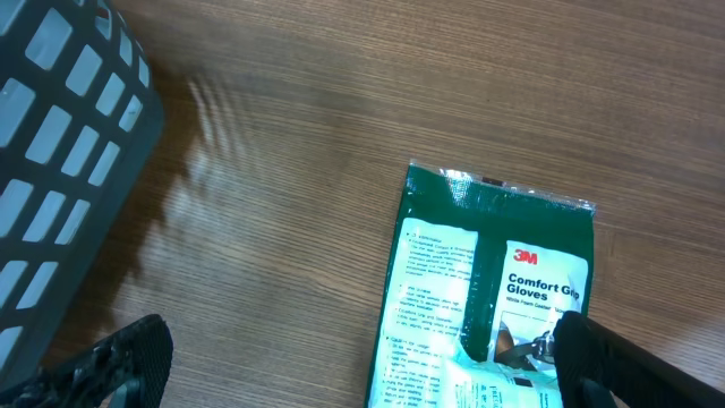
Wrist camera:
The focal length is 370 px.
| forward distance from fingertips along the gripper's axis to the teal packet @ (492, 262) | 133 mm |
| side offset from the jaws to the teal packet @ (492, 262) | Right 86 mm |
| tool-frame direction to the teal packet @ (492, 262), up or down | Down |
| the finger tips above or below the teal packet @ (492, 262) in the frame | Below |
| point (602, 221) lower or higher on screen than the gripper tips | Higher |
